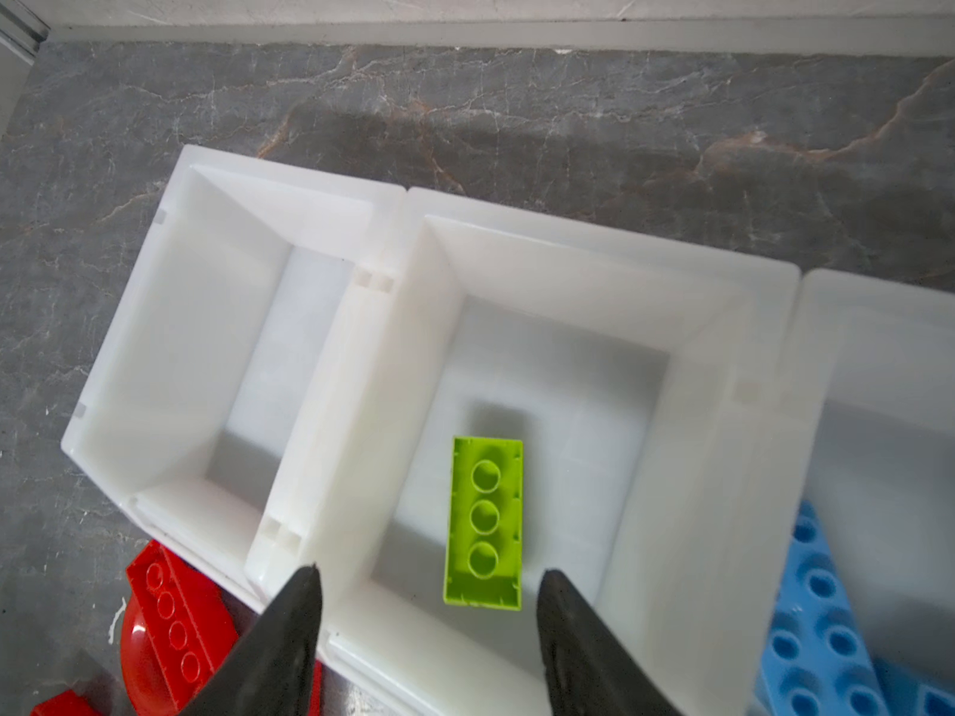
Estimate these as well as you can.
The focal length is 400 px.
If y coordinates were measured upward from the bottom edge of the photo, which of the blue brick @ (815, 679) or the lime green studded plastic brick @ (484, 523) would have the larger y?
The lime green studded plastic brick.

To bring the lime green studded plastic brick @ (484, 523) toward the blue brick @ (815, 679), should the gripper drag it rightward in the image?
Yes.

Is the x-value of the blue brick @ (815, 679) larger than that of the lime green studded plastic brick @ (484, 523) in the image?
Yes.

